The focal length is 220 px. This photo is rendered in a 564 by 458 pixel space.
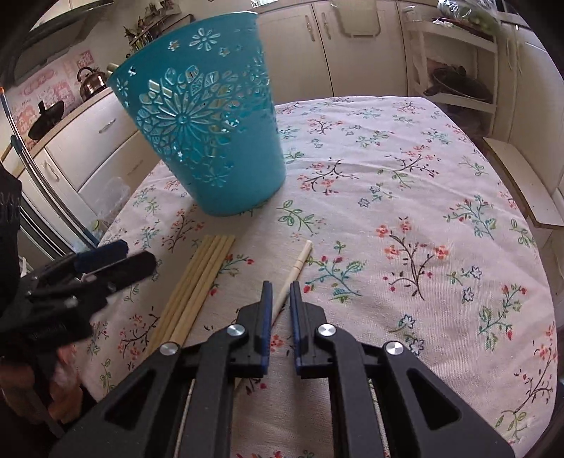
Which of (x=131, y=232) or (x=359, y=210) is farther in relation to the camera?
(x=131, y=232)

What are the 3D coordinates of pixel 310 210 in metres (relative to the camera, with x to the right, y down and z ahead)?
(0.022, -0.021, 0.171)

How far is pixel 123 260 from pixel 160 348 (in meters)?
0.076

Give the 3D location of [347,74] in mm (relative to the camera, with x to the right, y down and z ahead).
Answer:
(295, -737, 753)

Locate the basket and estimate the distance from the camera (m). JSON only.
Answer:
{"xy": [212, 134], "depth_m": 0.129}

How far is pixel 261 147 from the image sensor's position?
159 millimetres

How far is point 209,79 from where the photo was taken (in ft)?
0.327

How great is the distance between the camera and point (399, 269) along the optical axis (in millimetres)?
119

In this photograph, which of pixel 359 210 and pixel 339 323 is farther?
pixel 359 210

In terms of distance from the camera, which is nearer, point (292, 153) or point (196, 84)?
point (196, 84)

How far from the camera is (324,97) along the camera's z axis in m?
0.893

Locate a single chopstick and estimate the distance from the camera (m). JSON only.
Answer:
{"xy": [300, 262], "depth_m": 0.142}

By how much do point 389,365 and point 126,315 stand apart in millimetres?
198

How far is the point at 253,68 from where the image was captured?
0.114 metres

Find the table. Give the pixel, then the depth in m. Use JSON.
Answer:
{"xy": [405, 169], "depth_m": 0.171}

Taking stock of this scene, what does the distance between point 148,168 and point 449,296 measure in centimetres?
149.6

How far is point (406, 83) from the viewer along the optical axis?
681mm

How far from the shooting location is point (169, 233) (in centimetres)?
20.1

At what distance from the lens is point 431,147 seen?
0.182 m

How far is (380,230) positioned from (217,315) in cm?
12.5
